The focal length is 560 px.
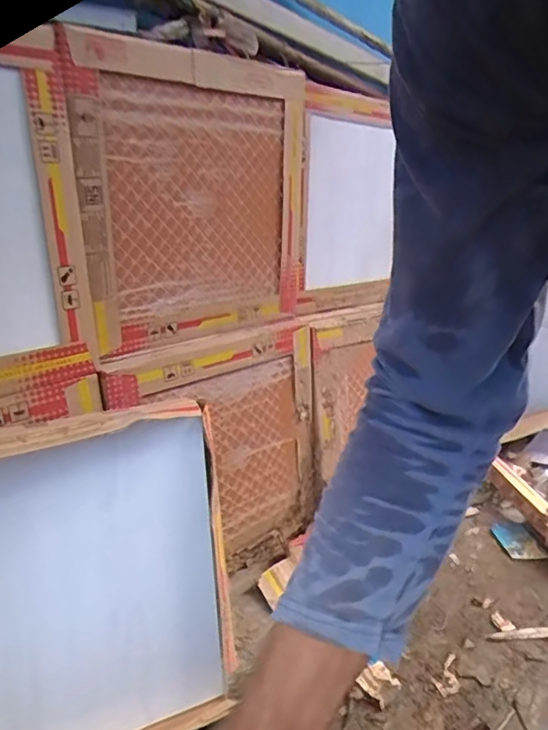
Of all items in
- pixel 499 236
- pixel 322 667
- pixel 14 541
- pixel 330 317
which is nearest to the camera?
pixel 499 236

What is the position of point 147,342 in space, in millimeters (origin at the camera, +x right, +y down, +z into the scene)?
(-234, -41, 1035)

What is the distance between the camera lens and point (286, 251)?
124.5 centimetres

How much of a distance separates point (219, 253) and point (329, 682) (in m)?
0.894

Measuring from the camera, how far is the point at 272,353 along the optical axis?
3.999 feet

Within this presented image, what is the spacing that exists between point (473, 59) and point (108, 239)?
78.6 centimetres

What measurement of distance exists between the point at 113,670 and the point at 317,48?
151.3 centimetres

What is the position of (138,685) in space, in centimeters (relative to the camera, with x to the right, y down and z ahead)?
(-23.8, 56.2, 97.8)

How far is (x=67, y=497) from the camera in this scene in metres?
0.842

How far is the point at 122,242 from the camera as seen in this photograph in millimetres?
954

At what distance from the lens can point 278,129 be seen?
112.7 centimetres

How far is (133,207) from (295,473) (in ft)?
2.367

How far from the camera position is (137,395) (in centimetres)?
98.6

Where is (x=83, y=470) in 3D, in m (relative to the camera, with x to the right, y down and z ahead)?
(-0.286, 0.159, 0.839)

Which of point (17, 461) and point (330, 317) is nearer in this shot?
point (17, 461)

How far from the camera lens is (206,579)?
3.432ft

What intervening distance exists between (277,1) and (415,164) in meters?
1.389

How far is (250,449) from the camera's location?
1226mm

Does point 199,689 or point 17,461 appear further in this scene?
point 199,689

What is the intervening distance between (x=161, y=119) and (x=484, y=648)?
1.219 meters

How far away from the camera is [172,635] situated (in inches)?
39.95

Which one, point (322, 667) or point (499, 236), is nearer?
point (499, 236)

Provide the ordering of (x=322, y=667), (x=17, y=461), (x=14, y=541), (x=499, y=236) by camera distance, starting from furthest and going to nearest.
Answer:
(x=14, y=541) > (x=17, y=461) > (x=322, y=667) > (x=499, y=236)
